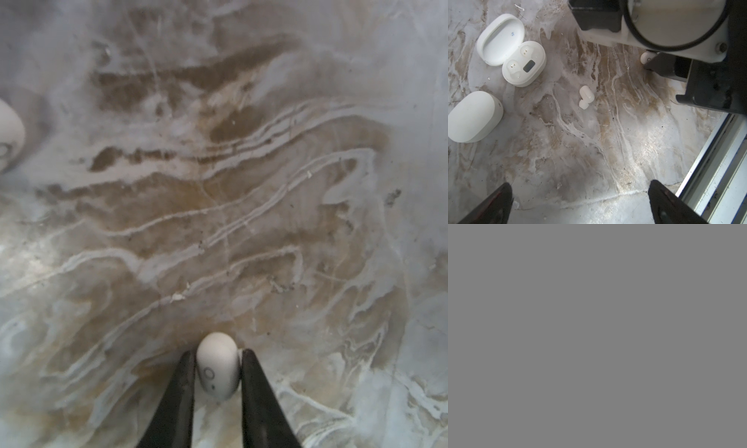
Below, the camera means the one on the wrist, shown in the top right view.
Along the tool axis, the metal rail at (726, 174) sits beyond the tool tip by 2.1 inches.
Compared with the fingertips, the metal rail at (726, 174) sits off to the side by 7.0 inches to the right.
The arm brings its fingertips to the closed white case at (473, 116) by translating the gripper 4.5 inches to the left, 0.6 inches up and 2.9 inches forward.
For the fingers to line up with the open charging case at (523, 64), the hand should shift 2.7 inches to the left.
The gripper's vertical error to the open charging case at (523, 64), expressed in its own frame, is 2.4 inches up.
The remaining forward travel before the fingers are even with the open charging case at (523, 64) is 4.6 inches.
